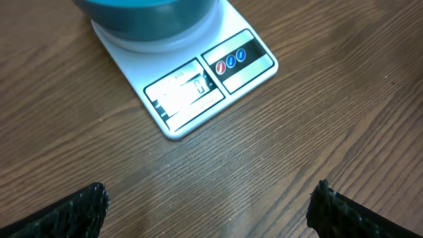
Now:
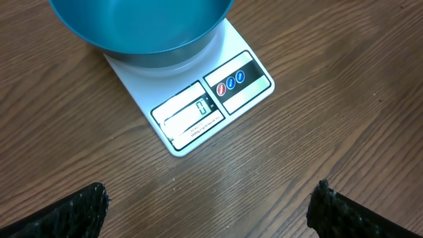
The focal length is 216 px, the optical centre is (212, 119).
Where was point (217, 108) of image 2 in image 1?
[216, 87]
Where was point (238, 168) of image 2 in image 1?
[240, 153]
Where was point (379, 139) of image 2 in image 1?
[395, 123]
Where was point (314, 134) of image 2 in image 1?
[323, 117]
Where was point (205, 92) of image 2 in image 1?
[203, 70]
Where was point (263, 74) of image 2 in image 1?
[265, 53]
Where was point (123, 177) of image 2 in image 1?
[111, 163]
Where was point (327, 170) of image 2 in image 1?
[340, 156]
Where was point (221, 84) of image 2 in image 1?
[220, 62]
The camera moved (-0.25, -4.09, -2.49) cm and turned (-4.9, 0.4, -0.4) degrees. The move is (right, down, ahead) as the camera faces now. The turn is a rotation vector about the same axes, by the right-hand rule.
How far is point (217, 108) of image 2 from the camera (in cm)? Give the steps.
Same point in image 1: (216, 87)
Lens distortion: small
With the camera's turn undone = (216, 87) rotated by (4.9, -0.4, 0.4) degrees = (215, 68)
Disparity in y = 68 - 108 = -40 px
Pixels from centre = 68 - 119 = -51 px
Depth = (focal length * move down - pixels from centre * move ahead) / disparity = (216 * (-4.09) - (-51) * (-2.49)) / (-40) = (-883.44 - 126.99) / (-40) = -1010.43 / (-40) = 25.3 cm
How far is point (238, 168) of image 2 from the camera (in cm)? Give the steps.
Same point in image 1: (240, 153)
Lens distortion: small
With the camera's turn undone = (240, 153) rotated by (4.9, -0.4, 0.4) degrees = (238, 134)
Disparity in y = 134 - 168 = -34 px
Pixels from centre = 134 - 119 = 15 px
Depth = (focal length * move down - pixels from centre * move ahead) / disparity = (216 * (-4.09) - 15 * (-2.49)) / (-34) = (-883.44 - (-37.35)) / (-34) = -846.09 / (-34) = 24.9 cm
